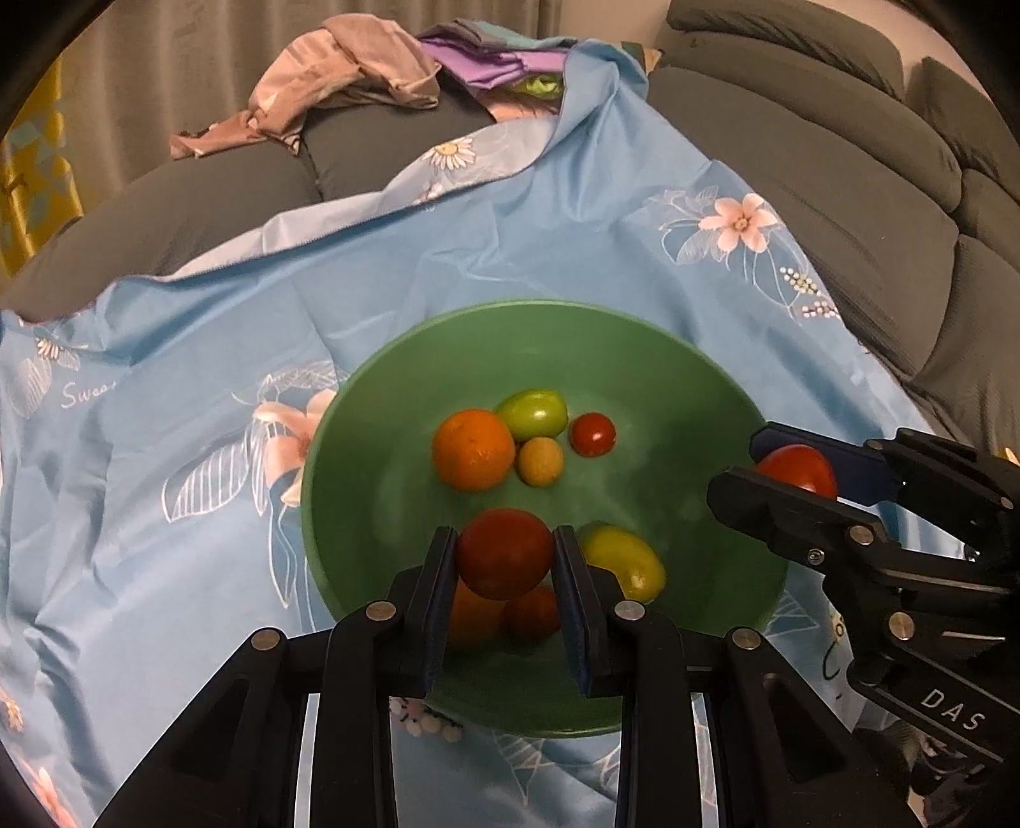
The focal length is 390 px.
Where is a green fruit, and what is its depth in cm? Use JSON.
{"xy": [536, 412], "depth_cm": 22.5}
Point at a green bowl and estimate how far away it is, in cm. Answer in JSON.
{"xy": [373, 499], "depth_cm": 19.2}
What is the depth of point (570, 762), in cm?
12.9
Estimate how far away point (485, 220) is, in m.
0.376
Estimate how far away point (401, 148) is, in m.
0.391
